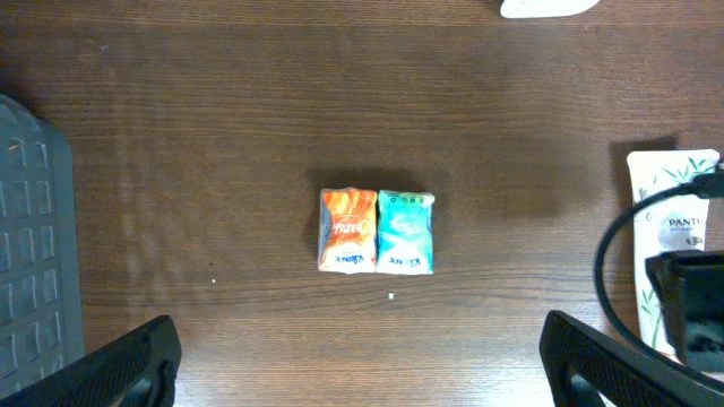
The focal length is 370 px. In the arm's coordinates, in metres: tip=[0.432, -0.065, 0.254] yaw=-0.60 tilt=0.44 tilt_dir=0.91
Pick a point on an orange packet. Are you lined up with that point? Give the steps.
Orange packet: pixel (347, 214)
Where the gripper would land: (354, 237)
Offset right in the picture: about -0.006 m
Offset up in the picture: about 0.020 m
Picture right, in the arm's axes = (cos(yaw), sin(yaw)) = (cos(-0.60), sin(-0.60)) = (0.825, -0.565)
Picture up, in the arm's axes = (-sin(yaw), cos(yaw)) = (0.565, 0.825)
Move = offset right * picture right + offset up * picture up = -0.006 * (0.825, -0.565) + 0.020 * (0.565, 0.825) = (0.006, 0.020) m
New position = tip + move = (0.432, -0.065) + (0.006, 0.020) = (0.438, -0.045) m
Distance to move = sqrt(0.006^2 + 0.020^2) = 0.021 m
Lined up (within 0.02 m)? 0.021 >= 0.02, so no
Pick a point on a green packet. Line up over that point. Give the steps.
Green packet: pixel (405, 207)
Where the gripper would land: (354, 237)
Offset right in the picture: about 0.045 m
Offset up in the picture: about 0.027 m
Picture right, in the arm's axes = (cos(yaw), sin(yaw)) = (cos(-0.60), sin(-0.60)) = (0.825, -0.565)
Picture up, in the arm's axes = (-sin(yaw), cos(yaw)) = (0.565, 0.825)
Move = offset right * picture right + offset up * picture up = 0.045 * (0.825, -0.565) + 0.027 * (0.565, 0.825) = (0.052, -0.003) m
New position = tip + move = (0.432, -0.065) + (0.052, -0.003) = (0.484, -0.068) m
Distance to move = sqrt(0.052^2 + (-0.003)^2) = 0.052 m
Lined up already (within 0.02 m)? 0.052 >= 0.02, so no
